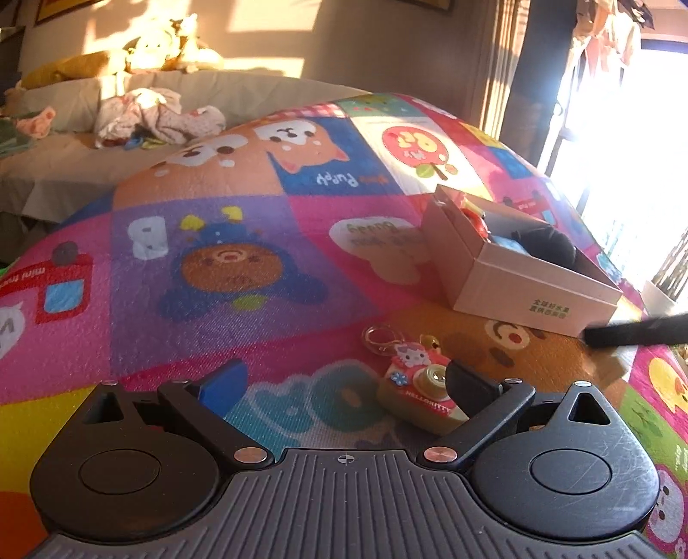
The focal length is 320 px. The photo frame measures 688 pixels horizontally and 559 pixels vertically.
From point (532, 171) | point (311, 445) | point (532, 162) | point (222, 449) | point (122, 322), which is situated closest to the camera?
point (222, 449)

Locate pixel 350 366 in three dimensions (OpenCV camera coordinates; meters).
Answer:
(0.003, 0.050, 0.190)

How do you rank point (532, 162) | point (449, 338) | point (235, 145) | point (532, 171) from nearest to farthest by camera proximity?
1. point (449, 338)
2. point (235, 145)
3. point (532, 171)
4. point (532, 162)

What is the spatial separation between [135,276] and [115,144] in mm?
966

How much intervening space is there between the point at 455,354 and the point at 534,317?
10.9cm

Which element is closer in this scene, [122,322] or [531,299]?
[122,322]

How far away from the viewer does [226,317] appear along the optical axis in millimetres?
200

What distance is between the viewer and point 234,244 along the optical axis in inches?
11.11

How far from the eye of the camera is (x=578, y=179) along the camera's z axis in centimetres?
233.8

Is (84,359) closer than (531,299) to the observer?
Yes

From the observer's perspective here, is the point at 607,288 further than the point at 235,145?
No

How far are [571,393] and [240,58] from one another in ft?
5.214

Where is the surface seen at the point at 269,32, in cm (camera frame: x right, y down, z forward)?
(-33.6, -112.1, 108.5)

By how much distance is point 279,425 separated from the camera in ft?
0.471

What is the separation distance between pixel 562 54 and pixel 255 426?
1.548 meters

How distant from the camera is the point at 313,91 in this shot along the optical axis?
42.47 inches

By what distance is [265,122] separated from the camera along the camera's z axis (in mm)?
447

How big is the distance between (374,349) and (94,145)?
3.897ft

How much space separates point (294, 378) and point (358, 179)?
1.096 ft

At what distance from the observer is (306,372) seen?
0.178 meters

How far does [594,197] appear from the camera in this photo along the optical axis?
7.252 ft

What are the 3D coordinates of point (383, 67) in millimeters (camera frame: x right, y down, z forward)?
(171, -958, 1192)

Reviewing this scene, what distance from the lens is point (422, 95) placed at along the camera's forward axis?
4.098ft
